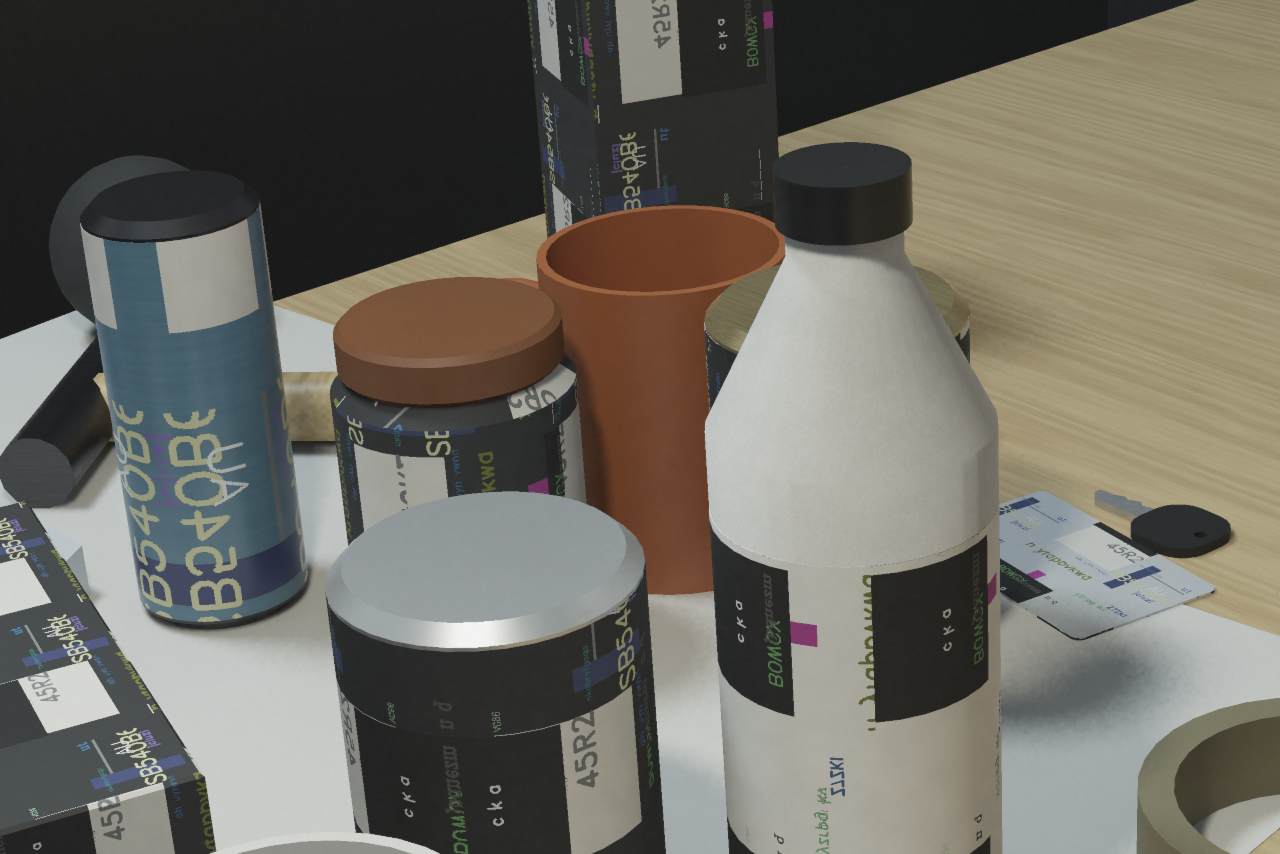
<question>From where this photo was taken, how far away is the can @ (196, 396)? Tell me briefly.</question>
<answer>Depth: 0.786 metres.</answer>
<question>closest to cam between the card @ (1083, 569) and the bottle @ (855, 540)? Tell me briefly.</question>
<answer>The bottle, by the look of it.</answer>
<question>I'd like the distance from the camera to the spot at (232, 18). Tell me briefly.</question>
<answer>The camera is 1.346 metres from the spot at (232, 18).</answer>
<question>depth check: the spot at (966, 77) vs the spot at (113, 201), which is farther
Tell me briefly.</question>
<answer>the spot at (966, 77)</answer>
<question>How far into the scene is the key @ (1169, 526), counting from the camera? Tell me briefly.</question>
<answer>That's 0.838 metres.</answer>
